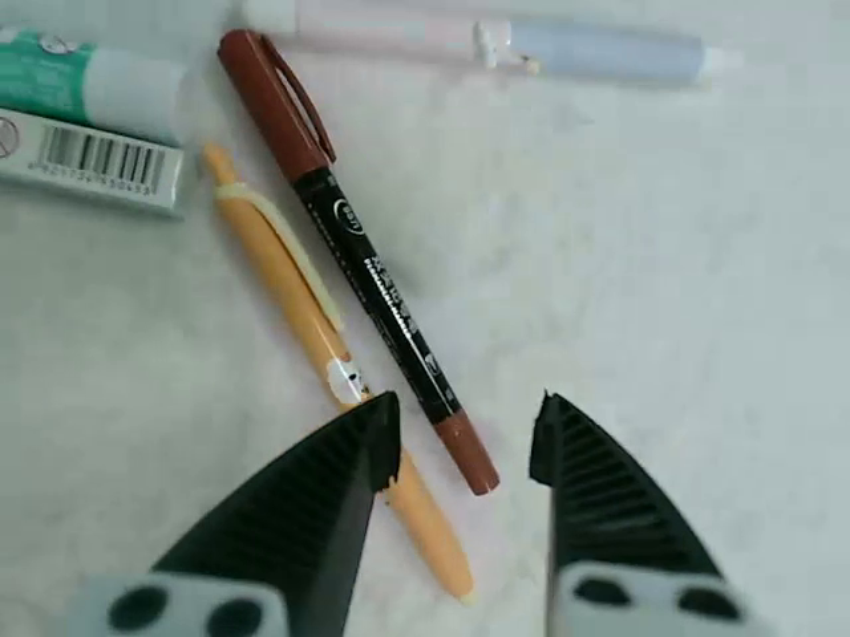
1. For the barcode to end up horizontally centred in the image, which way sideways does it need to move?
Right.
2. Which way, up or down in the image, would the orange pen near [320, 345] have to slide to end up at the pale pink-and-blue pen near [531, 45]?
Up.
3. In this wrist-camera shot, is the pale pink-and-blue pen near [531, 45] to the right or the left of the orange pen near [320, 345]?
Right.
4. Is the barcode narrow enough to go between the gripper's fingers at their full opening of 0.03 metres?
Yes.
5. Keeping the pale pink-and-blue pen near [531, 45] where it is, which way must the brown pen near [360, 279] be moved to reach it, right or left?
Right.
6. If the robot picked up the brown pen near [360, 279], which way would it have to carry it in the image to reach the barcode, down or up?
Up.
